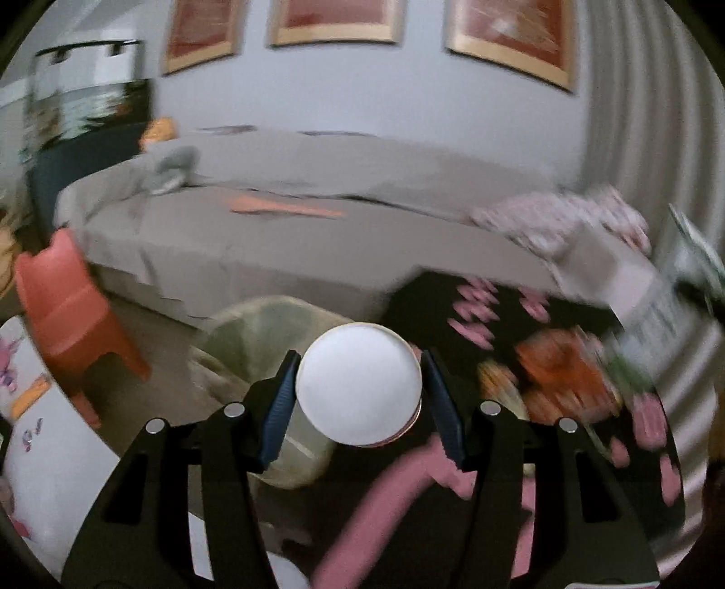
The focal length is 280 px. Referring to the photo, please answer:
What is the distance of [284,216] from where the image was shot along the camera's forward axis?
2.965ft

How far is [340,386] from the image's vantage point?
0.098m

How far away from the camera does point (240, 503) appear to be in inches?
1.64

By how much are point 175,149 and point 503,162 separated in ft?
5.558

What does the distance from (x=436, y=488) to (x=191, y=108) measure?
2.081m

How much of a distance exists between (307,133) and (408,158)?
46.7 cm

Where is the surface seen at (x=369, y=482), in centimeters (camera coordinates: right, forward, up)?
(0.9, 22.9, -19.3)

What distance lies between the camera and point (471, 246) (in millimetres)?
835

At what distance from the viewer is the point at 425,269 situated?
2.027 ft

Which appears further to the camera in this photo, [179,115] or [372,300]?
[179,115]

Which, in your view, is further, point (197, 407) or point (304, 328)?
point (197, 407)

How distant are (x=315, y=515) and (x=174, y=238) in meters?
0.881

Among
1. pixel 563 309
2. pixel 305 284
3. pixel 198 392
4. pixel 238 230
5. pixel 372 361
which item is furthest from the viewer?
pixel 238 230

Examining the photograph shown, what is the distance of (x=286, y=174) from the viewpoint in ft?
3.801

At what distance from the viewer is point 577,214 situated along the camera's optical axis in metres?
0.720

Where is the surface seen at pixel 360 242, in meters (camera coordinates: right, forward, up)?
(0.002, 0.777, 0.132)

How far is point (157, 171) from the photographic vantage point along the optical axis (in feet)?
3.619

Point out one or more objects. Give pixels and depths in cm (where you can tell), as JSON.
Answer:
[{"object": "paper cup", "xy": [360, 385], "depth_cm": 9.8}, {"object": "black-and-pink table", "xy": [527, 521]}]
